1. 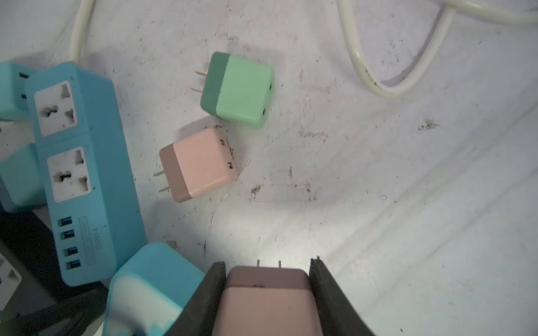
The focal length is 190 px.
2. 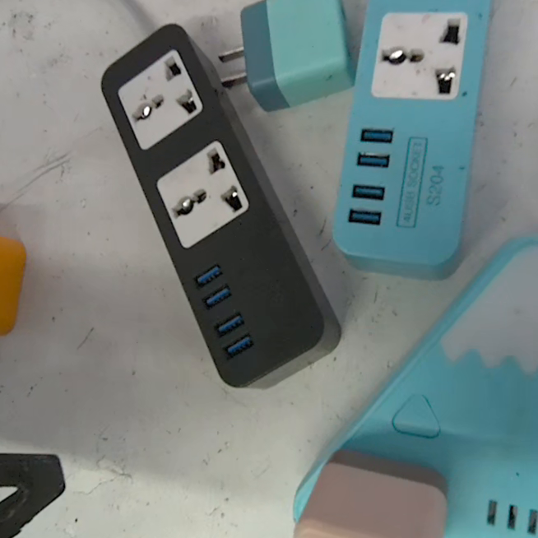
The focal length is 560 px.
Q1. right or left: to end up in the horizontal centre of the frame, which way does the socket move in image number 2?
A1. left

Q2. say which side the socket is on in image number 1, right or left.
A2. left

